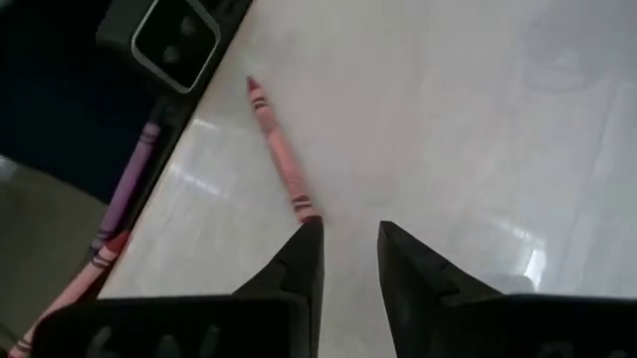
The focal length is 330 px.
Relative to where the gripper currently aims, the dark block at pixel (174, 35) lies 0.087 metres left and 0.068 metres up.
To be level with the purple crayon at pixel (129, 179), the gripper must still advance 0.082 metres.
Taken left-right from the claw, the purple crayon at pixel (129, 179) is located 0.123 metres left.
